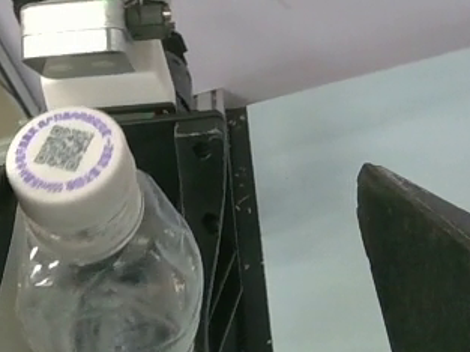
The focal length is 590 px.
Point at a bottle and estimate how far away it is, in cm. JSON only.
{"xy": [111, 270], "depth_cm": 15.9}
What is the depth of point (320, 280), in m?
0.59
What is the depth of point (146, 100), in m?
0.28
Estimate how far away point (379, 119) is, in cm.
75.2
